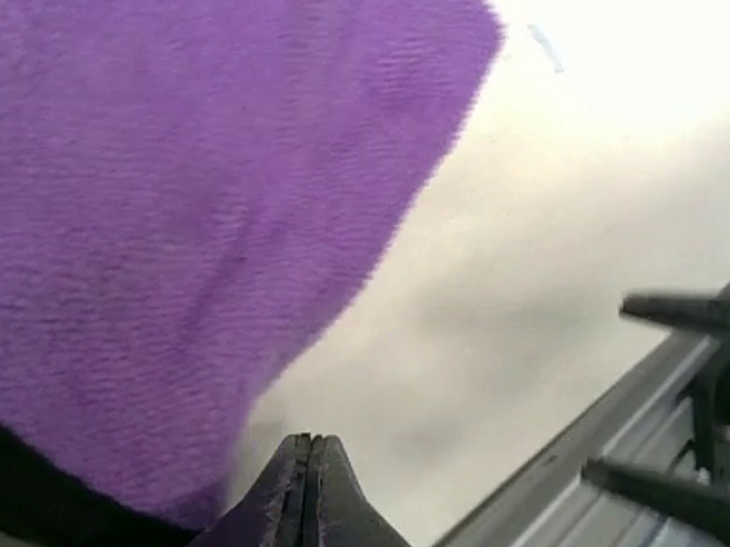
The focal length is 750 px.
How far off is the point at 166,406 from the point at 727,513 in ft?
0.320

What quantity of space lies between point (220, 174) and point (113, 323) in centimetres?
3.3

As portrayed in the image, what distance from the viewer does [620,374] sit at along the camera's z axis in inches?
12.20

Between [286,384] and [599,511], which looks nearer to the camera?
[286,384]

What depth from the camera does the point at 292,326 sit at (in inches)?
5.77

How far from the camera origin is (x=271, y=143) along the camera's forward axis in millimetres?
141

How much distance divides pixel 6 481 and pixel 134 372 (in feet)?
0.082

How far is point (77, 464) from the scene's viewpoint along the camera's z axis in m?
0.113

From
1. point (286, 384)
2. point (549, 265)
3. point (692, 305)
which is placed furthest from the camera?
point (549, 265)

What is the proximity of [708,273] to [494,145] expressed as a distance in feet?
0.702

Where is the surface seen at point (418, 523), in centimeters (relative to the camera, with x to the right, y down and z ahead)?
(1.5, 7.1, 20.6)

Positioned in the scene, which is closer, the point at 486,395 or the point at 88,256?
the point at 88,256

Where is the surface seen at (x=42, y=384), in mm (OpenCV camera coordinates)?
(-48, 17, 109)

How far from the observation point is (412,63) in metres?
0.164

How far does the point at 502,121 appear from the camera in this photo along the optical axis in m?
0.234

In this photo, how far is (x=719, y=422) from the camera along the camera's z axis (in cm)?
37.4

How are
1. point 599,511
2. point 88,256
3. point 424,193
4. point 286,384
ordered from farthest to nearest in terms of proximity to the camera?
1. point 599,511
2. point 424,193
3. point 286,384
4. point 88,256

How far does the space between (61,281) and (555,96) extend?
0.195 m

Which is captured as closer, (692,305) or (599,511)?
(692,305)

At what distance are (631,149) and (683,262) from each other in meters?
0.081

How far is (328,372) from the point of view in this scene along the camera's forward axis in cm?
17.8

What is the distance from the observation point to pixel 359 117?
0.156m

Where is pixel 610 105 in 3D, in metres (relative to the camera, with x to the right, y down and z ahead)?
(0.095, -0.065, 0.293)
